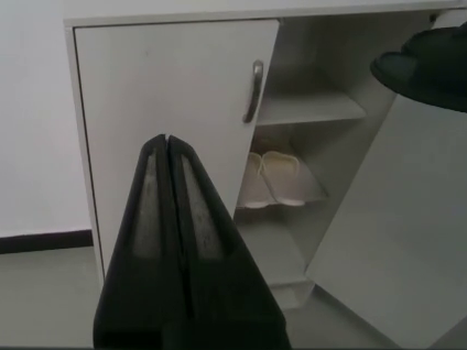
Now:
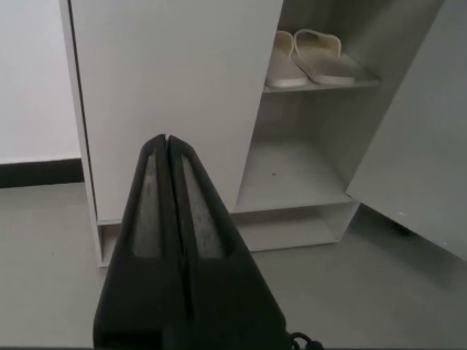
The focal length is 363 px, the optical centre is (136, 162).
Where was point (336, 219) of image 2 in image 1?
[298, 289]
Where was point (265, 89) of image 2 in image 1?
[238, 208]
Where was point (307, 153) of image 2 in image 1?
[277, 233]
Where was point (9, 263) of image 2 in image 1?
[34, 323]
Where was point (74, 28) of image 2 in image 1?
[97, 202]
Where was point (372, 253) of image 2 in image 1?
[327, 316]
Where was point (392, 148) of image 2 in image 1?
[335, 251]
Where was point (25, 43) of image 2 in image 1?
[49, 152]
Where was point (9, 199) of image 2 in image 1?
[31, 262]
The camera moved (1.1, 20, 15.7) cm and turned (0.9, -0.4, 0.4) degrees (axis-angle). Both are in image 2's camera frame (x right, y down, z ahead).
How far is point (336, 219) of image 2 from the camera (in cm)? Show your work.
In image 1: (298, 289)
Lens distortion: small
Corrected for the turn = (298, 289) rotated by (-0.9, 0.4, -0.4) degrees = (303, 295)
Parallax in y = 295 - 219 = 76 px
Pixels from centre = 295 - 162 = 133 px
Depth = (focal length * move down - pixels from centre * move ahead) / parallax = (363 * 20 - 133 * 15.7) / 76 = (7260 - 2088.1) / 76 = 5171.9 / 76 = 68.1 cm
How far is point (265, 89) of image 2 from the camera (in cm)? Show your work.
In image 1: (238, 208)
Lens distortion: small
Corrected for the turn = (238, 208) rotated by (-0.9, 0.4, -0.4) degrees = (241, 213)
Parallax in y = 213 - 89 = 124 px
Pixels from centre = 213 - 162 = 51 px
Depth = (focal length * move down - pixels from centre * move ahead) / parallax = (363 * 20 - 51 * 15.7) / 124 = (7260 - 800.7) / 124 = 6459.3 / 124 = 52.1 cm
